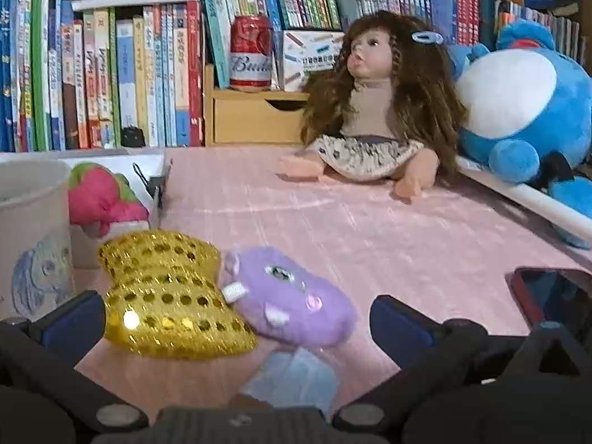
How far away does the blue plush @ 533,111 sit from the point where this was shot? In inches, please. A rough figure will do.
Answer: Its depth is about 13 inches.
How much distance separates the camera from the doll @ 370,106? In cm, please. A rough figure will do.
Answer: 49 centimeters.
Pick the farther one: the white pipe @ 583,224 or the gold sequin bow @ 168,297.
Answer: The white pipe sits farther back.
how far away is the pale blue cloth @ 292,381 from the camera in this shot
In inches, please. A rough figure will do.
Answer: Estimated at 7 inches.
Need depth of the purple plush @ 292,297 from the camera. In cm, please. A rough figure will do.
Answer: Estimated at 20 centimeters.
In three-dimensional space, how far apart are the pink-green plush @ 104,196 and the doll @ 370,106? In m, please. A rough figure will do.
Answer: Around 0.34 meters, point to point.
